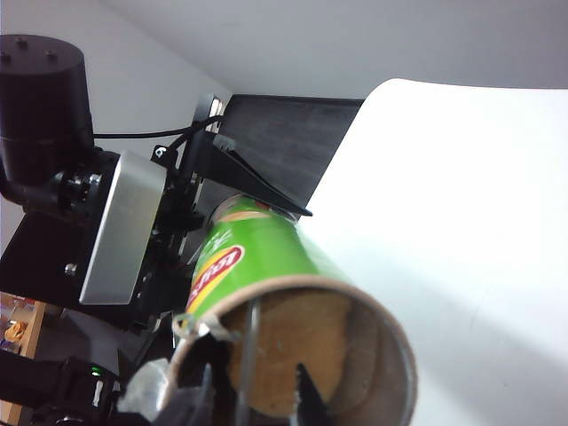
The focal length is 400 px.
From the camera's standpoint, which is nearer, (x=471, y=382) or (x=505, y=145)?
(x=471, y=382)

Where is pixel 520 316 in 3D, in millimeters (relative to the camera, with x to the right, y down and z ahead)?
(187, 84, 327)

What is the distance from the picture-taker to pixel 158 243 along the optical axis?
0.833 feet

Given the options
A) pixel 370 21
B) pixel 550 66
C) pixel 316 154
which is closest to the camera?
pixel 550 66

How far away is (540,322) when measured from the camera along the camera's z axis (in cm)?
31.3

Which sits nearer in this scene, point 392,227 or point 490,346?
point 490,346

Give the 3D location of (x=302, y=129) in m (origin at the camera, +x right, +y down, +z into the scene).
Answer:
(0.081, -0.509, 2.484)

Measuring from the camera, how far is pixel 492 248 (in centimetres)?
37.3

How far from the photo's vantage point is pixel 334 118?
2.245 meters

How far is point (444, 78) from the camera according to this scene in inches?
51.83

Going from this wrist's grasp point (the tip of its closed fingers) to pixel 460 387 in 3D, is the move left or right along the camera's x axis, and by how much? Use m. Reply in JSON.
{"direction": "right", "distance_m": 0.151}

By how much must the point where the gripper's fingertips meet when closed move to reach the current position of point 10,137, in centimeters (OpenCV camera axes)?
(-15.1, -8.0, 13.6)

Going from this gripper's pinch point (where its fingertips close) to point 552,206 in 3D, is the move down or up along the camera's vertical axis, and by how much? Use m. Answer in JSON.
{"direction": "up", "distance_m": 0.042}

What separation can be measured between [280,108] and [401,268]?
258.0 centimetres

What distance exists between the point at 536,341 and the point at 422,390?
10.6 centimetres

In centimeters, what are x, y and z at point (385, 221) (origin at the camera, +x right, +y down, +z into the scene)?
(11.9, 1.2, 49.8)

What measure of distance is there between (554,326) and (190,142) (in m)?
0.296

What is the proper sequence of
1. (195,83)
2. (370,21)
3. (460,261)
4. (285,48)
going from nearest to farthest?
(460,261)
(370,21)
(285,48)
(195,83)

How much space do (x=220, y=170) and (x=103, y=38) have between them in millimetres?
2786

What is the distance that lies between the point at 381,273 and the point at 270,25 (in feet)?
4.773

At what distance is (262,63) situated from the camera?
6.984ft

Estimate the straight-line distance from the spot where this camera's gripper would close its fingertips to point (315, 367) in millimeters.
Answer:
48

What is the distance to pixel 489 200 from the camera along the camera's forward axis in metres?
0.399

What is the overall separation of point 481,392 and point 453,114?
31.5cm

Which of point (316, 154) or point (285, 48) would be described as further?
point (316, 154)

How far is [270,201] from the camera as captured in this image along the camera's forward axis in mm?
257

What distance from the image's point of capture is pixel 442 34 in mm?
1101
